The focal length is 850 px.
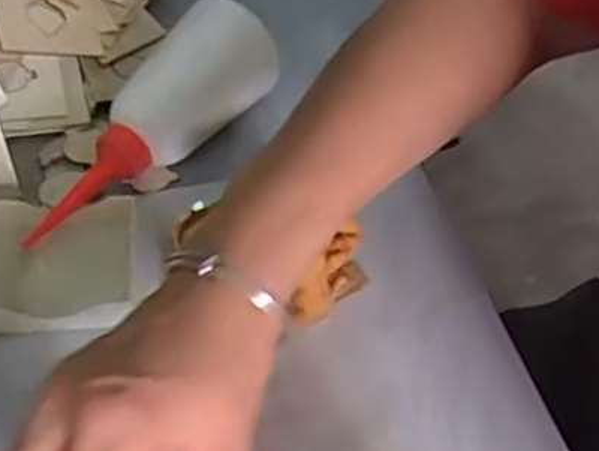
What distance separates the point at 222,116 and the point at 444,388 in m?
0.19

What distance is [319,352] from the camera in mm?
411

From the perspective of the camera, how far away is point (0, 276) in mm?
412

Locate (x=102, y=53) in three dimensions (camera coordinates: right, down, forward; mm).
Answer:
(-123, -107, 528)

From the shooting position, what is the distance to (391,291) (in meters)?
0.43

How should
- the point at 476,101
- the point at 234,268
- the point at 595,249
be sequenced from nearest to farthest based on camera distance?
the point at 234,268 → the point at 476,101 → the point at 595,249

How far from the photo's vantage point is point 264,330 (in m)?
0.30

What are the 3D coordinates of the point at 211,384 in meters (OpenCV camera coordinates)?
(-0.029, 0.053, 0.282)

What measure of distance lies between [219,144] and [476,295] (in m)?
0.17

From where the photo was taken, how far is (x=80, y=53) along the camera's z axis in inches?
20.12

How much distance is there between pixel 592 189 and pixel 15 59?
3.420 ft

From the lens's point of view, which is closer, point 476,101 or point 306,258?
point 306,258

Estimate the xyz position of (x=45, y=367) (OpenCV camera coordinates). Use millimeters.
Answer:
(-119, 66, 397)

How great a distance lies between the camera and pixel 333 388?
15.82 inches

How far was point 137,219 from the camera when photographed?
1.437 ft

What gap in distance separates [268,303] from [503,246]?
1.05m

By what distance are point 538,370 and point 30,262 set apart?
0.29 meters

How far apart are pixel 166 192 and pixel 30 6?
5.88 inches

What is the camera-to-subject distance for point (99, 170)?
454 millimetres

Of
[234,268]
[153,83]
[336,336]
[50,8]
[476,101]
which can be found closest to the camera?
[234,268]

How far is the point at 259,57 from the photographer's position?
0.49 metres

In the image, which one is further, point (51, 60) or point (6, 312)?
point (51, 60)

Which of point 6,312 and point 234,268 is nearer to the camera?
point 234,268
